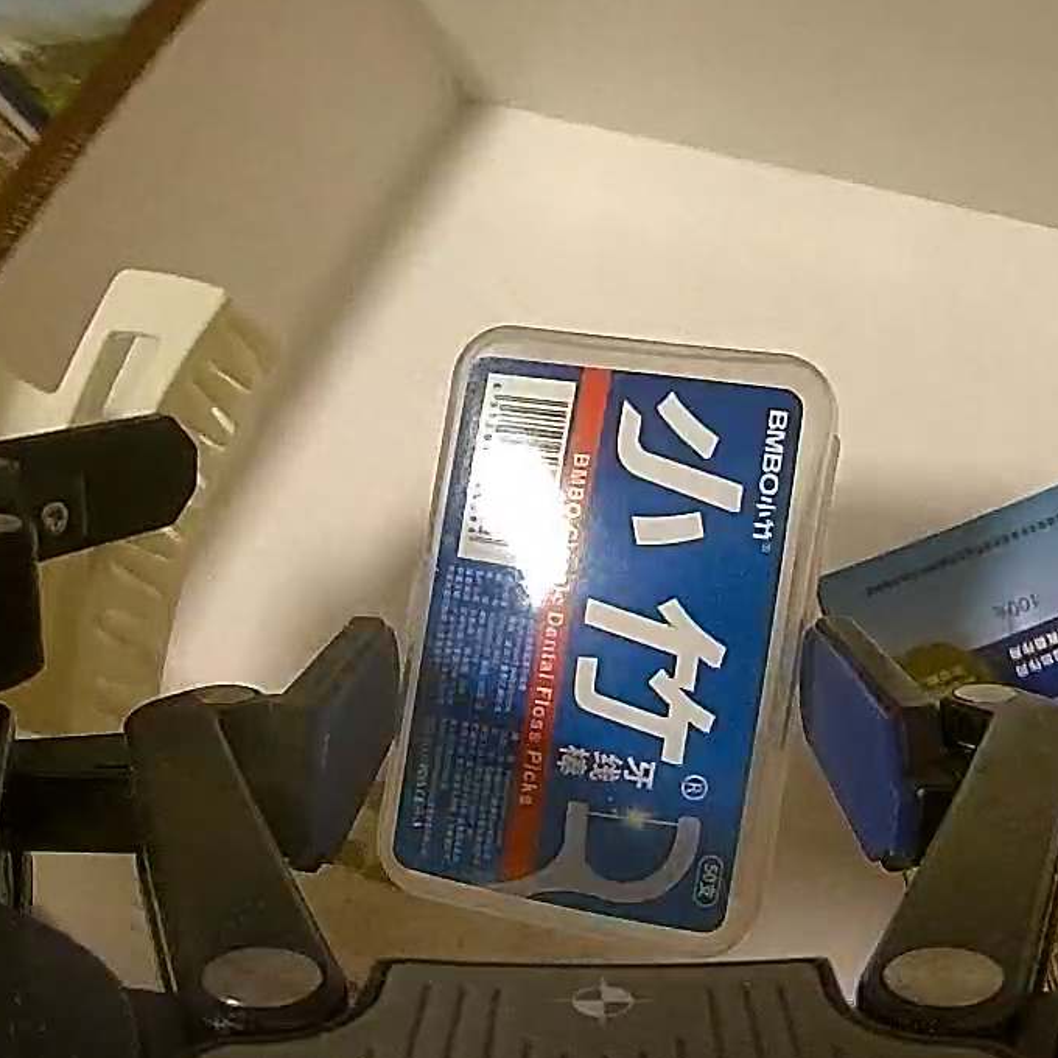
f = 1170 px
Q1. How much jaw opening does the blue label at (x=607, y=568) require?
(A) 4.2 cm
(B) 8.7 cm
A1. (A)

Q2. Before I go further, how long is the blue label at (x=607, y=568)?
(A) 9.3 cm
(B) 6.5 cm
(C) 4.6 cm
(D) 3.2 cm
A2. (B)

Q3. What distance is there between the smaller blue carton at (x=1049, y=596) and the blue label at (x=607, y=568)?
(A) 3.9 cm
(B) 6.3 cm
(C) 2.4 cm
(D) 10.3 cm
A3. (D)

